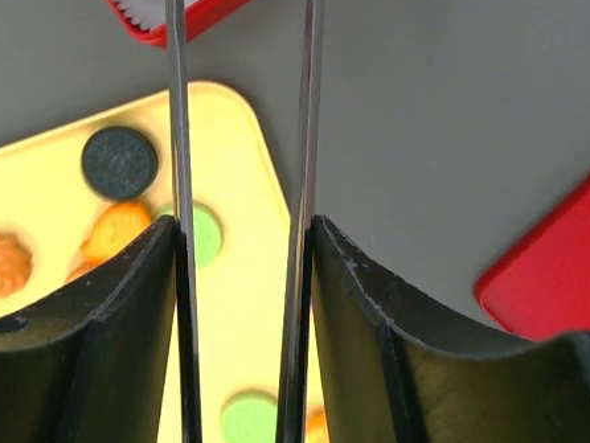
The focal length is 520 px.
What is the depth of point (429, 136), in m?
0.318
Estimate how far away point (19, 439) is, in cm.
5.1
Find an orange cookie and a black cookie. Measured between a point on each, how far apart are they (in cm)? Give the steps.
Orange cookie: at (126, 220), depth ~ 30.8 cm
Black cookie: at (119, 158), depth ~ 31.2 cm
Offset in the image plane ~ 3.7 cm
Depth offset = 31.2 - 30.8 = 0.4 cm
Straight-line distance = sqrt(offset in the image plane**2 + depth offset**2) = sqrt(3.7**2 + 0.4**2) = 3.7 cm
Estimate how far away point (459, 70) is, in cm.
31.2
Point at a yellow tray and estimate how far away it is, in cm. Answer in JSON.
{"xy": [25, 189], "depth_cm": 32.5}
